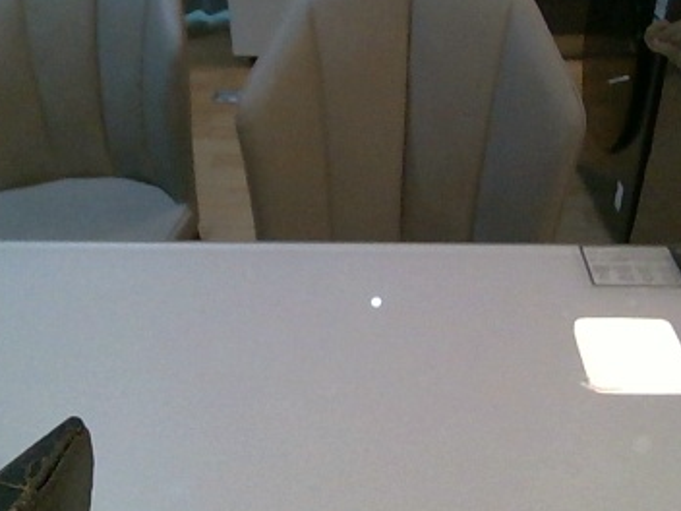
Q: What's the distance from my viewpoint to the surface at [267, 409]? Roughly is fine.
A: Roughly 62cm.
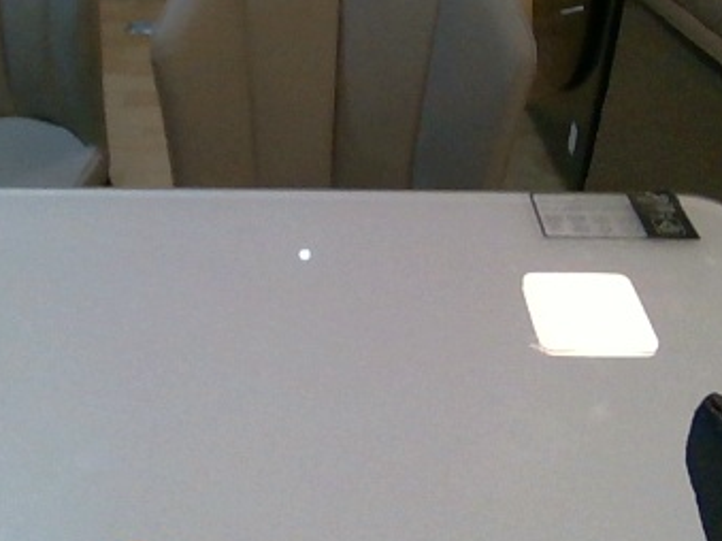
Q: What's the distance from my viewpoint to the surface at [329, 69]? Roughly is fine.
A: Roughly 104cm.
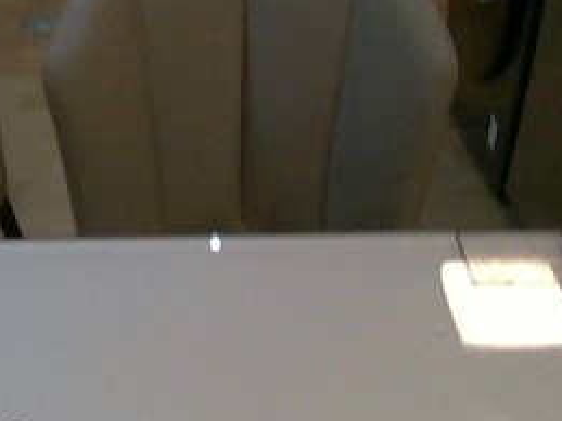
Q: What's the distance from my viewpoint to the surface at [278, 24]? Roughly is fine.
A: Roughly 100cm.
